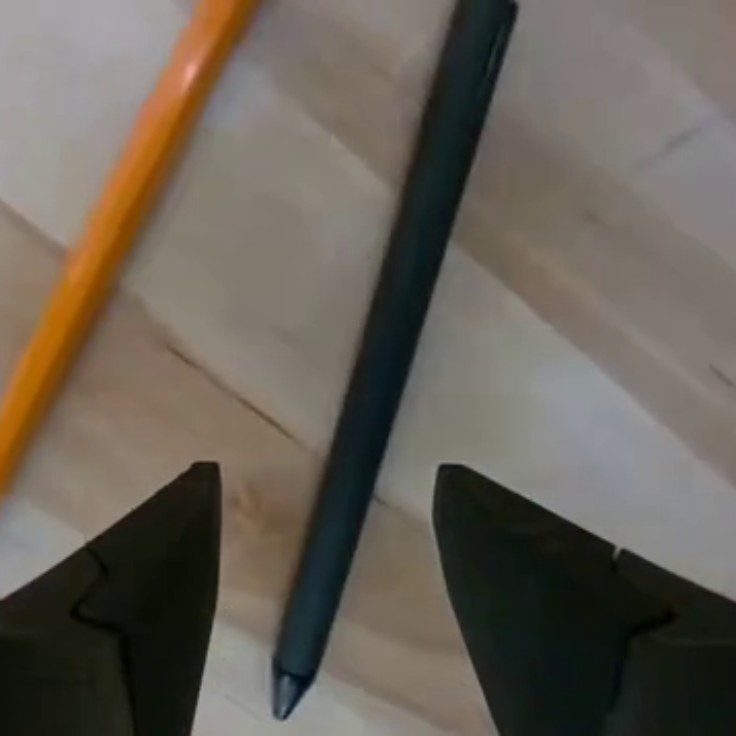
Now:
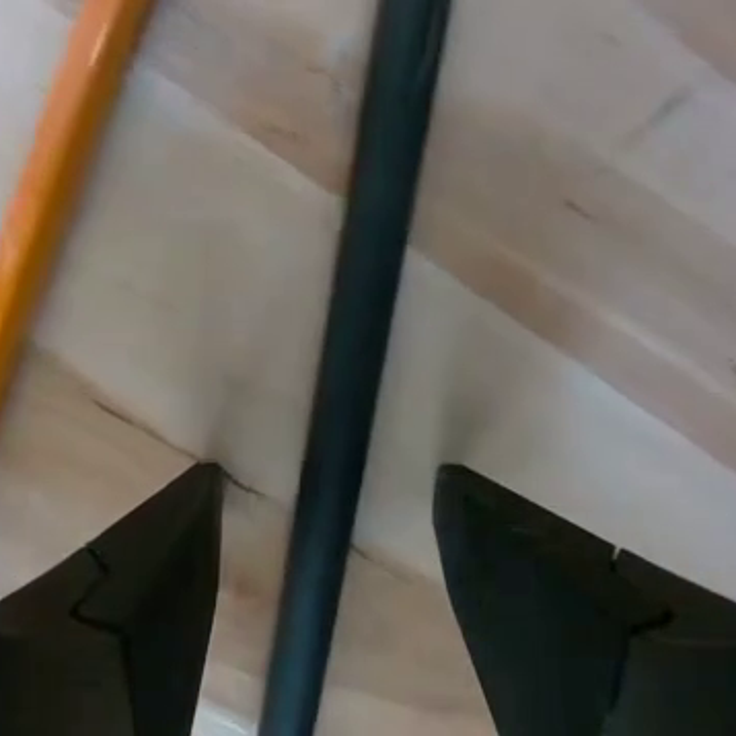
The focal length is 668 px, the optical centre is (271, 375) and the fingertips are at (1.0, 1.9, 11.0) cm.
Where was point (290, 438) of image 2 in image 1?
[328, 398]
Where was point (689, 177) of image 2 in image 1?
[692, 202]
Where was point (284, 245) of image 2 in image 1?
[343, 226]
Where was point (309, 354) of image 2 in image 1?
[353, 327]
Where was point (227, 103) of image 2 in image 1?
[307, 96]
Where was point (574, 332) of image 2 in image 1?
[578, 323]
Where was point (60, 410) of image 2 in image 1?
[135, 349]
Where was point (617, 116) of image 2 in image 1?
[635, 142]
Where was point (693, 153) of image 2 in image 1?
[698, 182]
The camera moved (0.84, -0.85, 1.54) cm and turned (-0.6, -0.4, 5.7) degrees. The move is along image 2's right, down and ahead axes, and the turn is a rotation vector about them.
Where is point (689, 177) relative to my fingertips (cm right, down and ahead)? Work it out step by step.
Same point in image 1: (692, 202)
Lens distortion: small
Corrected for the turn = (692, 202) rotated by (0.6, 0.4, -5.7) degrees = (680, 152)
Parallax in y = 152 - 177 = -25 px
Pixels from centre = 152 - 375 = -223 px
Depth = (focal length × move down - pixels from centre × move ahead) / parallax = (668 × (-0.85) - (-223) × 1.54) / (-25) = (-567.8 - (-343.42)) / (-25) = -224.38 / (-25) = 9.0 cm
Right of the camera = (x - centre x) × depth / focal length = (689 - 271) × 9.0 / 668 = 5.6 cm
Down from the camera = (y - centre y) × depth / focal length = (177 - 375) × 9.0 / 668 = -2.7 cm
Offset = (right, down, depth) - fingertips = (5.6, -2.7, 9.0) - (1.0, 1.9, 11.0) = (4.6, -4.6, -2.0) cm
Between the fingers? no
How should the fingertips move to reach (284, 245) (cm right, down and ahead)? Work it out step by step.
Same point in image 1: (343, 226)
Lens distortion: small
Corrected for the turn = (343, 226) rotated by (0.6, 0.4, -5.7) degrees = (332, 212)
Parallax in x = 332 - 284 = 48 px
Pixels from centre = 332 - 271 = 61 px
Depth = (focal length × move right - pixels from centre × move ahead) / parallax = (668 × 0.84 - 61 × 1.54) / 48 = (561.12 - 93.94) / 48 = 467.18 / 48 = 9.7 cm
Right of the camera = (x - centre x) × depth / focal length = (284 - 271) × 9.7 / 668 = 0.2 cm
Down from the camera = (y - centre y) × depth / focal length = (245 - 375) × 9.7 / 668 = -1.9 cm
Offset = (right, down, depth) - fingertips = (0.2, -1.9, 9.7) - (1.0, 1.9, 11.0) = (-0.8, -3.8, -1.3) cm
Between the fingers? no
